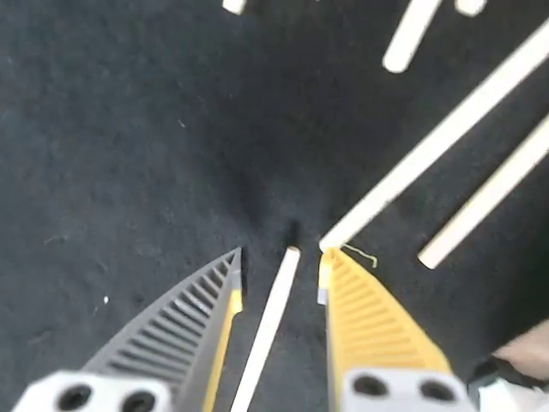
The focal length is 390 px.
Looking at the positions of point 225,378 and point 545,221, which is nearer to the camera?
point 545,221

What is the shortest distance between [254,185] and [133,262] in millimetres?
56

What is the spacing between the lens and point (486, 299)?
0.138 m

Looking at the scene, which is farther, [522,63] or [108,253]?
[108,253]

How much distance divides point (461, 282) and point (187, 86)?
0.113m

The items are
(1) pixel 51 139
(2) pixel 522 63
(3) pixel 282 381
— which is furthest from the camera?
(3) pixel 282 381

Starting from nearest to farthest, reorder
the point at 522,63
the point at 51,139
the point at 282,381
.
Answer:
the point at 522,63
the point at 51,139
the point at 282,381

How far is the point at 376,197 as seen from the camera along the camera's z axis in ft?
0.418

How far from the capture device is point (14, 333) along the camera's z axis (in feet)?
0.545

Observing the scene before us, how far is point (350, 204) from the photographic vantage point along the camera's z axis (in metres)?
0.129

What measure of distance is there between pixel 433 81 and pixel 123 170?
10.1 cm

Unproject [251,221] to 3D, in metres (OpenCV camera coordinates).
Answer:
(-0.005, 0.007, 0.135)

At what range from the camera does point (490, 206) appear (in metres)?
0.125

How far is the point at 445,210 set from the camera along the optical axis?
0.127 metres

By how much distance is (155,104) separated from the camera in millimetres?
123

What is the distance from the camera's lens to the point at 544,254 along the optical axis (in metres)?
0.129

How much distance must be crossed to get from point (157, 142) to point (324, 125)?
5.4 cm

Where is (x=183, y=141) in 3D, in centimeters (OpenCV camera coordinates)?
(-2.7, -1.9, 12.7)

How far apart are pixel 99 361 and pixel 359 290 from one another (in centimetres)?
6.6

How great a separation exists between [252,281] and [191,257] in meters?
0.024

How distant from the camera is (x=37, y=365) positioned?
17.2cm

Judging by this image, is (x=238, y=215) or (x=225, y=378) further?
(x=225, y=378)

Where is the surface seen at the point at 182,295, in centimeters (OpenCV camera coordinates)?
(-2.2, 2.5, 10.3)
